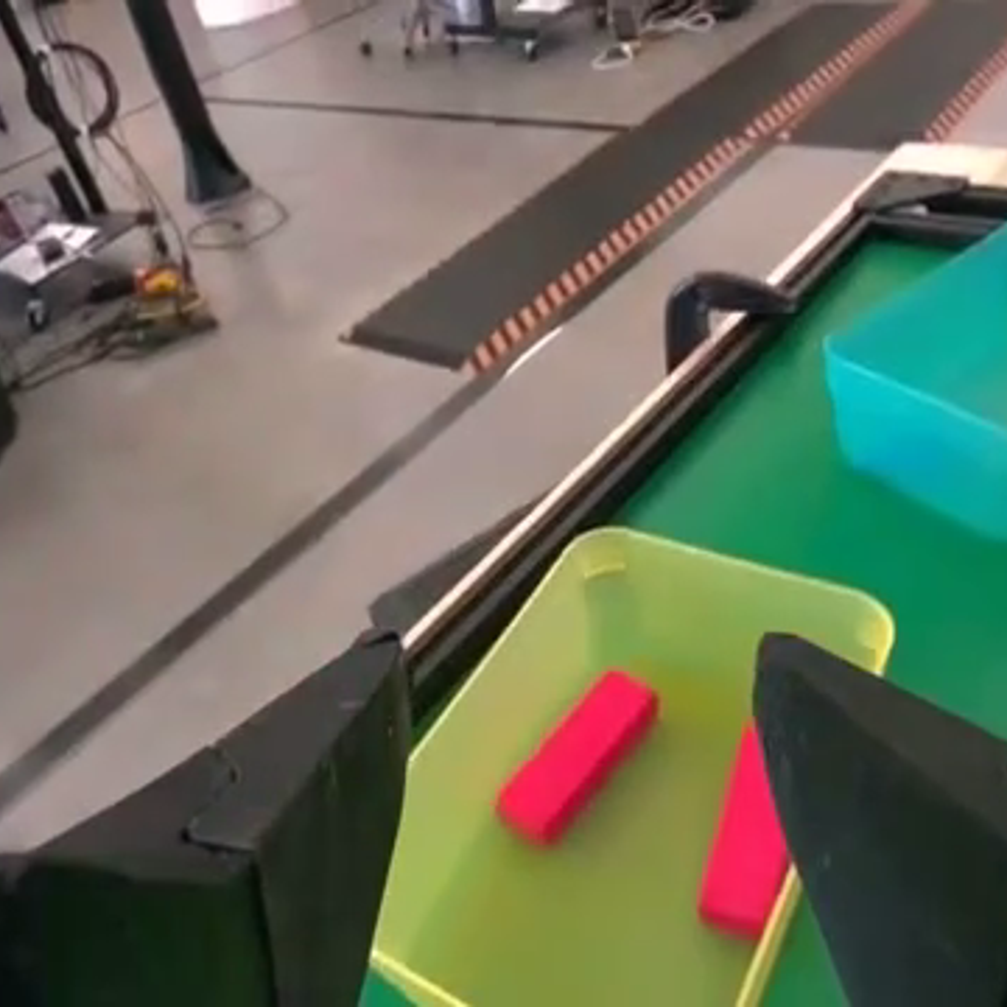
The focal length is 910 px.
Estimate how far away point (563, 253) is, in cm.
252.7
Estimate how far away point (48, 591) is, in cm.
190.3
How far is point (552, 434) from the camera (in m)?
1.931
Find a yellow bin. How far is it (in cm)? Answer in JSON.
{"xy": [524, 924], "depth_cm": 31.9}
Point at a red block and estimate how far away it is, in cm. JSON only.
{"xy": [602, 728], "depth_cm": 35.4}
